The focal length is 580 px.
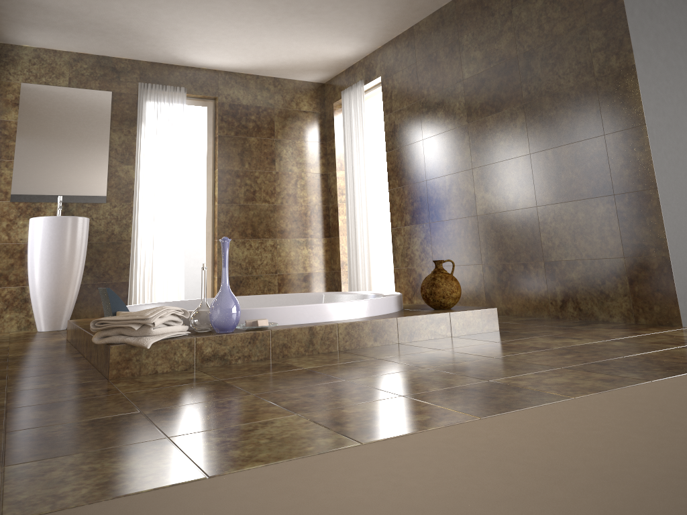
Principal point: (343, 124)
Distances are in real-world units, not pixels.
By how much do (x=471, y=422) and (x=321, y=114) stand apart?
213 inches

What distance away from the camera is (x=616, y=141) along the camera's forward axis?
3.38 meters

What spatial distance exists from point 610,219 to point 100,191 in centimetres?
427

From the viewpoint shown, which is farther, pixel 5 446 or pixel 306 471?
pixel 5 446

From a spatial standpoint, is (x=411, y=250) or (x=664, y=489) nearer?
(x=664, y=489)

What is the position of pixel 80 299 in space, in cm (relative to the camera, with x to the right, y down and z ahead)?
(-230, 153, 505)

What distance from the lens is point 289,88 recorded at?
6.56 metres

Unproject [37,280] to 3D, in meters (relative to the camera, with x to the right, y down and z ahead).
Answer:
(-2.44, 1.25, 4.62)

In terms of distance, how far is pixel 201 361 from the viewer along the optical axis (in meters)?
2.39

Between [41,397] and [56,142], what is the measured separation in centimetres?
376

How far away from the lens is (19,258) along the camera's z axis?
16.1ft

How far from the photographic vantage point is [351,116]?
608 cm

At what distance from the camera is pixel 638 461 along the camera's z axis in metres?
1.06

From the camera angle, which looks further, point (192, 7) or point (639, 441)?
point (192, 7)

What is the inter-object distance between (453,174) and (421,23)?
55.8 inches

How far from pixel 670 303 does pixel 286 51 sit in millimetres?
3927

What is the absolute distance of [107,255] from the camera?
206 inches

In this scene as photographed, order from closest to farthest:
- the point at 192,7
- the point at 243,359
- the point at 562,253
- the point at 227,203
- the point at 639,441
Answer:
1. the point at 639,441
2. the point at 243,359
3. the point at 562,253
4. the point at 192,7
5. the point at 227,203

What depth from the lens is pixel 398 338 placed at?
2.86m

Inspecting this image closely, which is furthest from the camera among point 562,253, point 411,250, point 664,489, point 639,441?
point 411,250

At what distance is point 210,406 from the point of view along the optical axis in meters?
1.68

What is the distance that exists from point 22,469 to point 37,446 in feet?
0.59

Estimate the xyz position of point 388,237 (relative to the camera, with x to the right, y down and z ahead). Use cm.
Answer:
(49, 122, 622)
